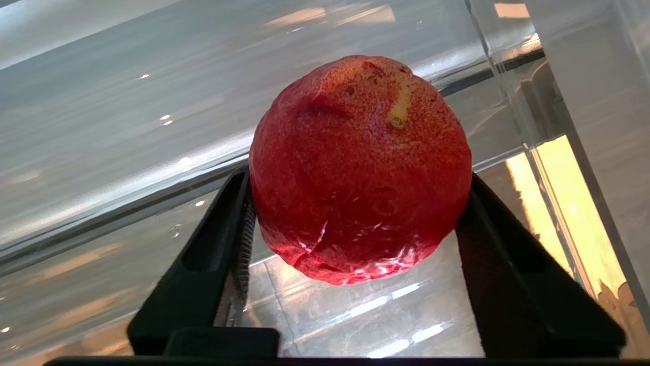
Operator: So how far is point 40,326 from point 504,120?
(1) 95.2 centimeters (2) 34.7 centimeters (3) 57.5 centimeters
Robot: (2)
Operator: distance point 64,305 and point 19,261
(1) 4.3 centimeters (2) 7.1 centimeters
Robot: (1)
Operator: Depth reading at point 40,326?
(1) 13.4 centimeters (2) 4.7 centimeters (3) 7.9 centimeters (4) 22.7 centimeters
Robot: (4)
Operator: How far back from the lens is point 504,120?
(1) 37.2 centimeters (2) 22.3 centimeters (3) 8.0 centimeters (4) 13.4 centimeters
Robot: (2)
